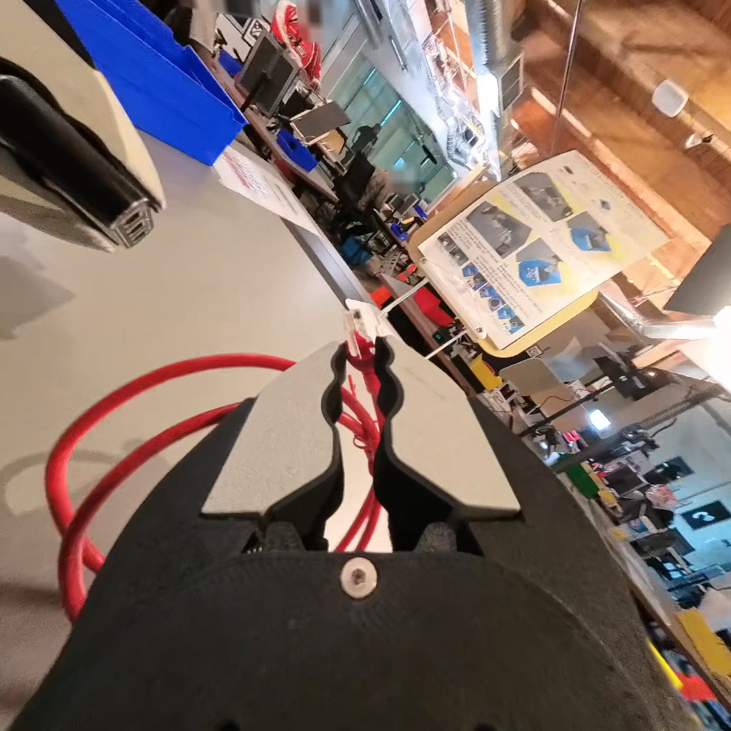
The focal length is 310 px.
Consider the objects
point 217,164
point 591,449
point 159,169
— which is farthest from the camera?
point 591,449

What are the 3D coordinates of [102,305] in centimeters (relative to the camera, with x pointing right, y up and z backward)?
(-20.2, 4.6, -23.5)

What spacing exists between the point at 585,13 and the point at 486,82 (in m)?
1.208

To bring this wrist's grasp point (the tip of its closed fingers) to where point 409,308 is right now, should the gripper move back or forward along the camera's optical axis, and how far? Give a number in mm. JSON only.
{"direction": "forward", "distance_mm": 1727}

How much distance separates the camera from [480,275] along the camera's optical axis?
624mm

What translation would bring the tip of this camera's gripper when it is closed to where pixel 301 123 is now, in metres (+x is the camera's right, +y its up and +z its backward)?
(-0.546, 2.069, -2.485)

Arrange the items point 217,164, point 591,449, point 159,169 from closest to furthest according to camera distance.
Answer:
point 159,169 < point 217,164 < point 591,449

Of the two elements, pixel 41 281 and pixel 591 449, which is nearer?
pixel 41 281

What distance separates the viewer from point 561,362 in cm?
169.5

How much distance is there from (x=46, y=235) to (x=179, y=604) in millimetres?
320

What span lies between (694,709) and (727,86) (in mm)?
5788

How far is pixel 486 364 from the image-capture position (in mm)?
2028

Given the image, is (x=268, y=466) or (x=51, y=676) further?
(x=268, y=466)

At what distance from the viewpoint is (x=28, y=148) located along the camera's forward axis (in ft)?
0.386

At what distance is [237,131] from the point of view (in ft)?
1.691

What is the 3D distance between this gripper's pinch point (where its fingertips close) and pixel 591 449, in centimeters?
72.3

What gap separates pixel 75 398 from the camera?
186mm

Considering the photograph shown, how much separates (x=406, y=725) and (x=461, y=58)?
6.950m

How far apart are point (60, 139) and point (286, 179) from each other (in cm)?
504.7

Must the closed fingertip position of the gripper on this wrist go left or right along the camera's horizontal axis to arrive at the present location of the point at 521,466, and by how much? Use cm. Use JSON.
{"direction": "right", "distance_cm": 3.8}

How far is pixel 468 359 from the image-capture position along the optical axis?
7.351ft

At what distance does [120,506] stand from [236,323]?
0.210 metres

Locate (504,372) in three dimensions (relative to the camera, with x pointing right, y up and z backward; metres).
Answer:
(0.809, -0.043, -1.782)

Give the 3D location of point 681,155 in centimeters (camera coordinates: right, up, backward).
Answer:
(337.5, 224.0, -327.7)

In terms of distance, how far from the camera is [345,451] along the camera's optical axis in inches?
13.31

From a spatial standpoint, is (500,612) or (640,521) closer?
(500,612)

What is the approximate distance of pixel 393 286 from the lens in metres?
1.959
